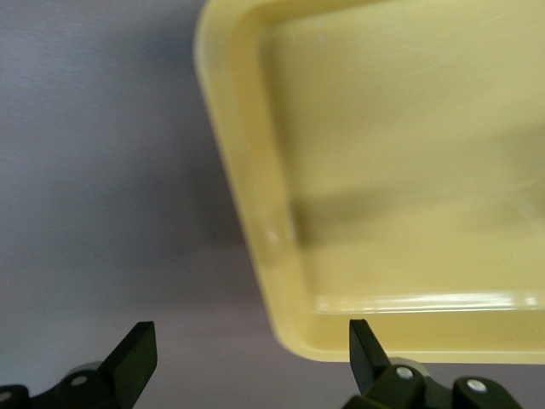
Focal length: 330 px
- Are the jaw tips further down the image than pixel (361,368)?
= Nope.
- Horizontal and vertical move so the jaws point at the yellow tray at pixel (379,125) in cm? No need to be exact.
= 7 right, then 10 up
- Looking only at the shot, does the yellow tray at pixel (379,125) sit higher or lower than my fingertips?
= Higher.
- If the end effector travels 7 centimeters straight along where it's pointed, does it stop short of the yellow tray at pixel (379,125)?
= Nope.
